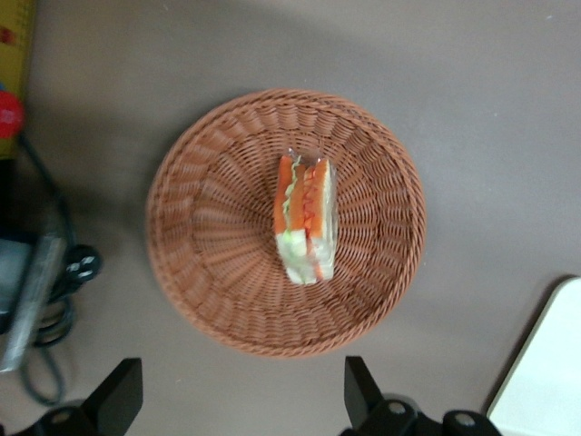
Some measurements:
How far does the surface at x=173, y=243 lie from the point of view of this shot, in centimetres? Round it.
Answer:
roughly 38 cm
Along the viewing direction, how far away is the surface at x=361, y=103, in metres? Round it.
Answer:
roughly 0.39 m
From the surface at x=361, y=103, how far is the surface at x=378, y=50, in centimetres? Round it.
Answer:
roughly 6 cm
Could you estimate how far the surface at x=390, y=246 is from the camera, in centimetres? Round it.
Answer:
roughly 41 cm
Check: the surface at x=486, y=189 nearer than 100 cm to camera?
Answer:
yep
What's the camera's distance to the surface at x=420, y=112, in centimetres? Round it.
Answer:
roughly 40 cm
